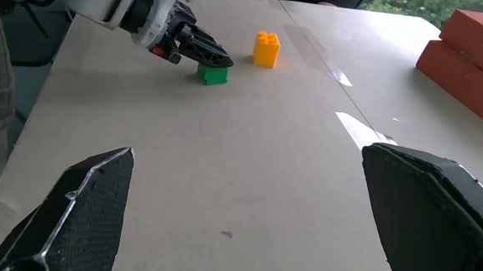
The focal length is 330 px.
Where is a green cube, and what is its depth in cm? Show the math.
Pixel: (212, 75)
Edge pixels: (198, 73), (226, 78)
Size in pixels = sqrt((226 - 198)^2 + (78 - 73)^2) = 28 px
True size: about 3.6 cm
Distance = focal length * true size / size in pixels = 330 * 3.6 / 28 = 42.4 cm
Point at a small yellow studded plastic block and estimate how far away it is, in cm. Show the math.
Pixel: (268, 44)
Edge pixels: (264, 65), (269, 35)
Size in pixels = sqrt((269 - 264)^2 + (65 - 35)^2) = 30 px
True size: about 4.5 cm
Distance = focal length * true size / size in pixels = 330 * 4.5 / 30 = 49.5 cm
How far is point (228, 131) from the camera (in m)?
0.35
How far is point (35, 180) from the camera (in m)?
0.27
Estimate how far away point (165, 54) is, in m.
0.38
